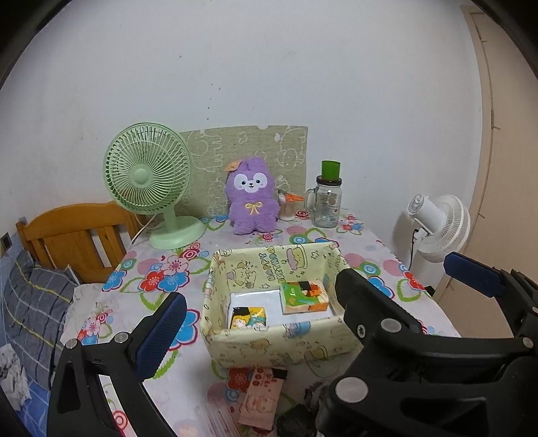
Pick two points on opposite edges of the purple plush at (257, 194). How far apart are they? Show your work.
Real size ≈ 12.3 cm
Endpoints: (229, 199), (274, 192)
Size in the image = √((274 − 229)² + (199 − 192)²) = 46 px
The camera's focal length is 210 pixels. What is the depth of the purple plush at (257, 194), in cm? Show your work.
Distance = focal length × real size / size in the image = 210 × 12.3 / 46 = 56.2 cm
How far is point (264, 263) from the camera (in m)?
0.325
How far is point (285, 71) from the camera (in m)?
0.470
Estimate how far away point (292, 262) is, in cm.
33.1
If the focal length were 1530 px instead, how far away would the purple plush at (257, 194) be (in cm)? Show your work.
Distance = focal length × real size / size in the image = 1530 × 12.3 / 46 = 409.1 cm
